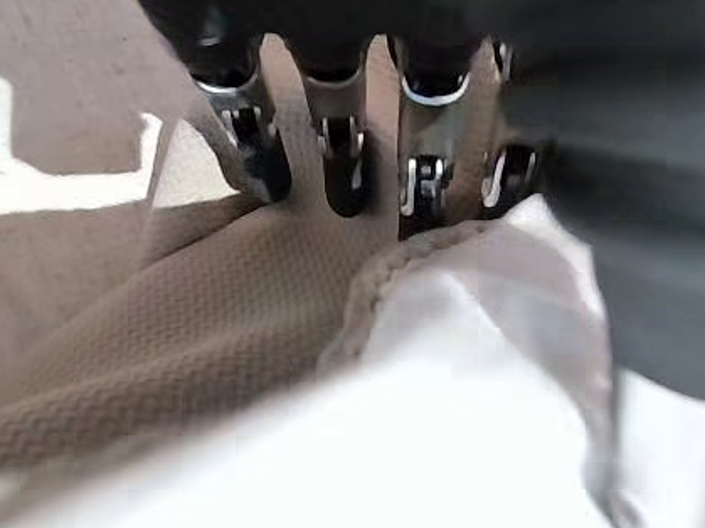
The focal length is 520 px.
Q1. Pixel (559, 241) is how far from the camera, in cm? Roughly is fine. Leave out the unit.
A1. 14

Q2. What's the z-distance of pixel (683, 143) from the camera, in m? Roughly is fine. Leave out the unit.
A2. 0.08

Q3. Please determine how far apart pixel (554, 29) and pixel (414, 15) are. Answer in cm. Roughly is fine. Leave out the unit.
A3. 3

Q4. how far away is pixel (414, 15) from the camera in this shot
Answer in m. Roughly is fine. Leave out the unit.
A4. 0.11

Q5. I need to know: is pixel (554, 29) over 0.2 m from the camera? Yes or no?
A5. No.

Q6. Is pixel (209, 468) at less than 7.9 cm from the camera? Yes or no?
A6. No.

